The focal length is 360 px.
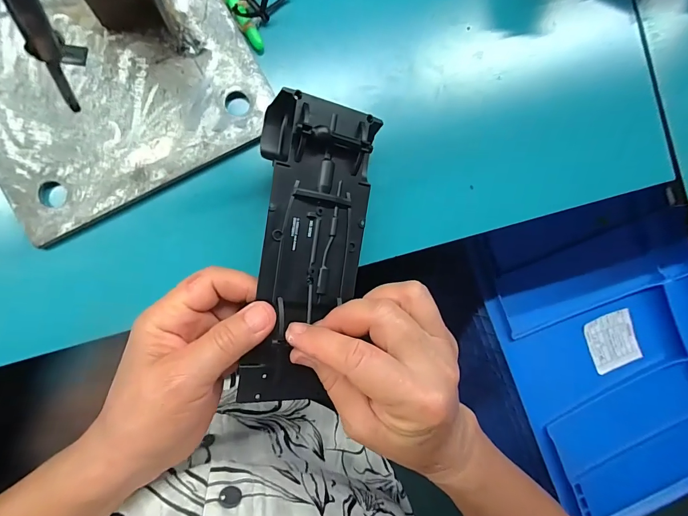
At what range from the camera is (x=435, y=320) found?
0.210 metres

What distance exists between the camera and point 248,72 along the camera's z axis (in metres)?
0.266

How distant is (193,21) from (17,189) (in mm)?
170

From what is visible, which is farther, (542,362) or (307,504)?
(542,362)

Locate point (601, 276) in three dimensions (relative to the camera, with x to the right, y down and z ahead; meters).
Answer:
(0.350, 0.026, 0.508)

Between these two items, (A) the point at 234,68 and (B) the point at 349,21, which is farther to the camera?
(B) the point at 349,21

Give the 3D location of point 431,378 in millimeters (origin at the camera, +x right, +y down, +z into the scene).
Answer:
(45, 63, 190)

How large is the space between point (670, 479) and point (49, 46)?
0.767m

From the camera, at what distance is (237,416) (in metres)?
0.325

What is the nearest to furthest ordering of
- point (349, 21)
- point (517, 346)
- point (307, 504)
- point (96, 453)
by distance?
point (96, 453) → point (307, 504) → point (349, 21) → point (517, 346)

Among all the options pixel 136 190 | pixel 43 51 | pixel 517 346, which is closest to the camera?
pixel 43 51

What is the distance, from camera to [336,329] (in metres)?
0.214

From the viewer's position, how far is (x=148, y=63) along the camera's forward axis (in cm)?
25.6

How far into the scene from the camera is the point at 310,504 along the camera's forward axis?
21.3 centimetres

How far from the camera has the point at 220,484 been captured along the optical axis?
0.206 meters

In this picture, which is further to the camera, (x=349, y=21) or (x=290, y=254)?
(x=349, y=21)

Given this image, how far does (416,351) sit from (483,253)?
310 millimetres

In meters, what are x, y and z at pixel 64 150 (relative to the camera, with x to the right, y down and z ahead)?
(-0.195, -0.074, 0.244)

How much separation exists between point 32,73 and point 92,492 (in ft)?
0.898

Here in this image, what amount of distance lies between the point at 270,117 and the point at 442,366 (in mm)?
183

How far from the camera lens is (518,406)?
0.492 m

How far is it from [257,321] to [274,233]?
54 millimetres

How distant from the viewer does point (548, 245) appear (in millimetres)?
478
